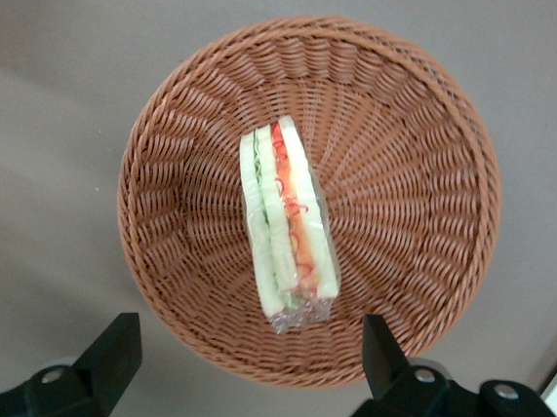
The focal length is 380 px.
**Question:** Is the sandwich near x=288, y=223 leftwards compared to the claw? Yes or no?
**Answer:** No.

